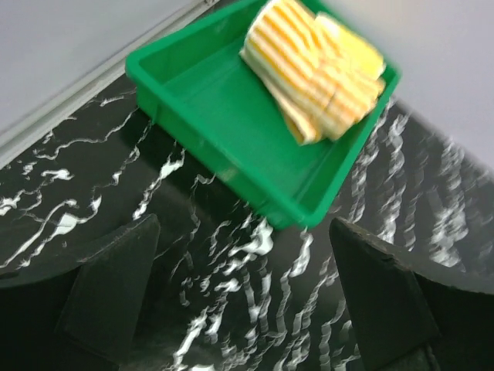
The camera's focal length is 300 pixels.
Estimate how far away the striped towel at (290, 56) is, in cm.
36.9
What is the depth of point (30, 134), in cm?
28.0
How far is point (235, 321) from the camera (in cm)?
28.1
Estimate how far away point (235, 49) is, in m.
0.437
